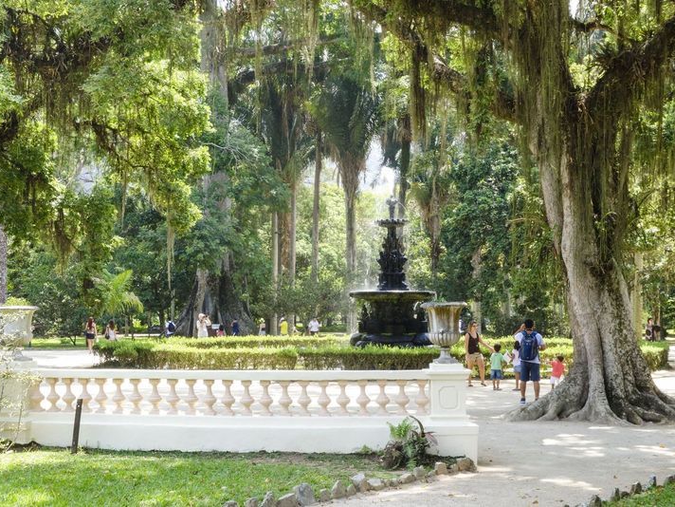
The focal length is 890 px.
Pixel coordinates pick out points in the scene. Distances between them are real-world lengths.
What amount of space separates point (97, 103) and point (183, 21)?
6.55 feet

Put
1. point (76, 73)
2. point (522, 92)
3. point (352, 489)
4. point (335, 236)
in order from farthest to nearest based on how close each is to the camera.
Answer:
point (335, 236) → point (76, 73) → point (522, 92) → point (352, 489)

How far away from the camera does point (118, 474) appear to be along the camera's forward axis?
811 centimetres

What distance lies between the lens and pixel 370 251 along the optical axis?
2794 inches

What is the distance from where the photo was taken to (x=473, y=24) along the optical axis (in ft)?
44.0

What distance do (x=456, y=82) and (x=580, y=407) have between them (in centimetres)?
562

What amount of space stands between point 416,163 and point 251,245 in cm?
762

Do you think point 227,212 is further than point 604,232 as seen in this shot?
Yes

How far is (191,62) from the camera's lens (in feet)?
51.5

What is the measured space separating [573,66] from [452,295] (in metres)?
19.7

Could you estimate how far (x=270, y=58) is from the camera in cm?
4012

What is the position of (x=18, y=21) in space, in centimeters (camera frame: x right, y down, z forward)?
(-575, -418, 1602)

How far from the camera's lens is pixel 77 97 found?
643 inches

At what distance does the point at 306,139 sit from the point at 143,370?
114 ft

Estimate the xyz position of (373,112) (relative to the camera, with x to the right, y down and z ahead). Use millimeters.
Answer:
(1635, -6308, 40055)

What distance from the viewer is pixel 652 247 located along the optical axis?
2320 centimetres

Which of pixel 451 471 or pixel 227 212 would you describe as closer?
pixel 451 471

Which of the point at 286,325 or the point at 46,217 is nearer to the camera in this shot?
the point at 46,217

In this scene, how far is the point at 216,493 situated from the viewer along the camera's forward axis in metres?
7.17

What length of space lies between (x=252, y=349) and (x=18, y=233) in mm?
5984

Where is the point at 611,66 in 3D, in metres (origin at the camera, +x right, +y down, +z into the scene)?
(4.10, -2.79, 13.44)

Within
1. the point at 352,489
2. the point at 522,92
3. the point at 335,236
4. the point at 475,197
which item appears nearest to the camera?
the point at 352,489

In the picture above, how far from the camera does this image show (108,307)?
99.3 feet
